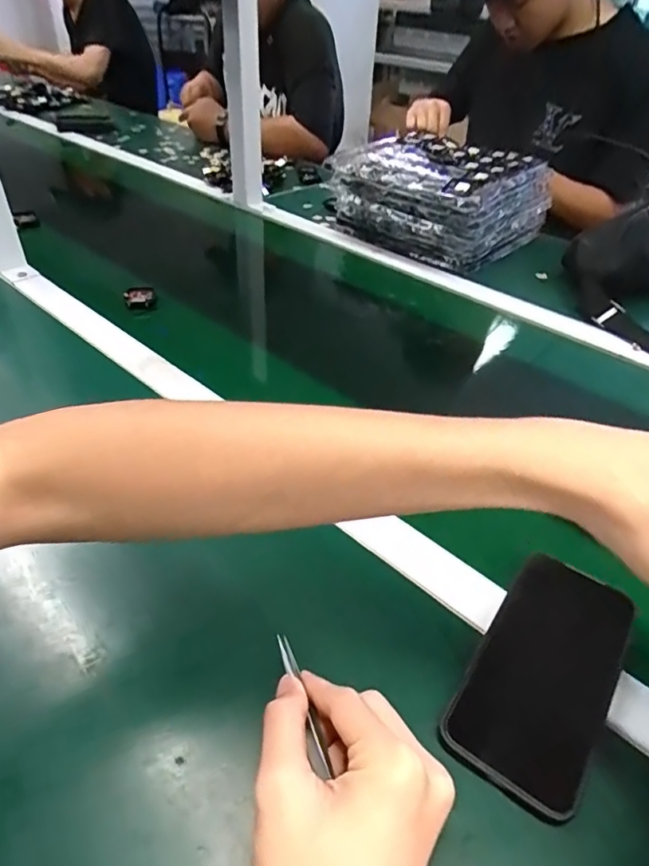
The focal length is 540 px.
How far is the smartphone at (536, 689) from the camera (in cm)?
34.4
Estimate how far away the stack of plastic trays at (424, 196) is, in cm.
89.2
